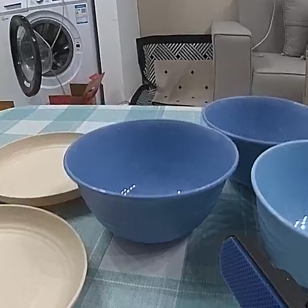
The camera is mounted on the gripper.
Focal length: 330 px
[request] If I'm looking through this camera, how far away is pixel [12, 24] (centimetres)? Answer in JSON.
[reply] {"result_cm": 164.2}
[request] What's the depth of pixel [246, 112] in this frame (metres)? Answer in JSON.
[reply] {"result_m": 0.457}
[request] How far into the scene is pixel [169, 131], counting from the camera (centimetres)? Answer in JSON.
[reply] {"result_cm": 37.7}
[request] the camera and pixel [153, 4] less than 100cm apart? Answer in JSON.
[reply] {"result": false}
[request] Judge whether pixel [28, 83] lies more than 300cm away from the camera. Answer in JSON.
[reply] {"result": false}
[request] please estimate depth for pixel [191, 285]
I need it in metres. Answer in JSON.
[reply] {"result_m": 0.265}
